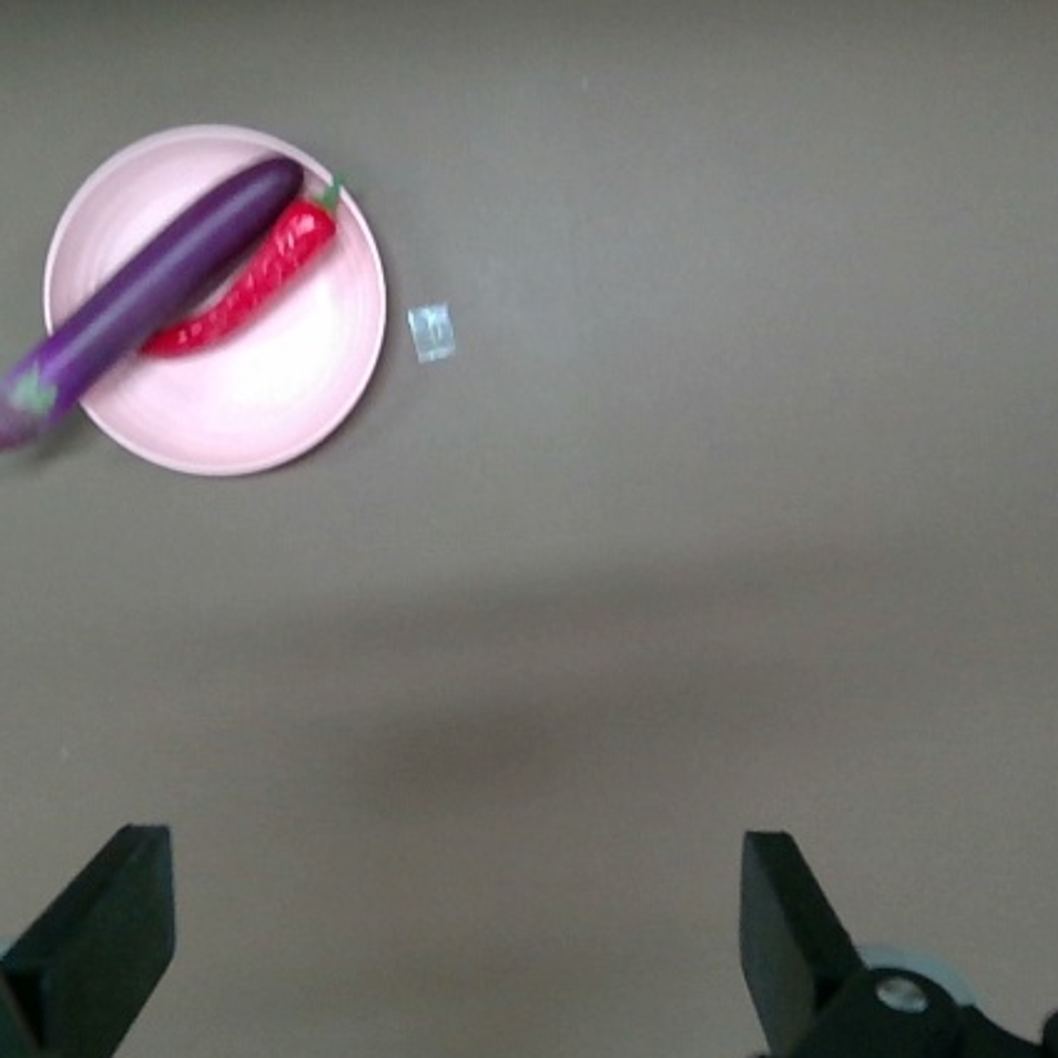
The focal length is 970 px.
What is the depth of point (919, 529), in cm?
59.2
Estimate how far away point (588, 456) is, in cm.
58.9
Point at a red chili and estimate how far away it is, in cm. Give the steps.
Location: (307, 225)
Edges: (169, 358), (337, 199)
Span in pixels = sqrt((337 - 169)^2 + (358 - 199)^2) = 231 px
Actual span: about 13.8 cm
Distance from the camera = focal length * actual span / span in pixels = 970 * 13.8 / 231 = 57.9 cm
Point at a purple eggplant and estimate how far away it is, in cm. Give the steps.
Location: (225, 222)
Edges: (101, 289), (144, 336)
Span in pixels = sqrt((144 - 101)^2 + (336 - 289)^2) = 64 px
Actual span: about 3.4 cm
Distance from the camera = focal length * actual span / span in pixels = 970 * 3.4 / 64 = 51.5 cm
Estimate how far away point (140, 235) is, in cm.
57.3
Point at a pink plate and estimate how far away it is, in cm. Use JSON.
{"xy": [247, 404], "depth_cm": 58.4}
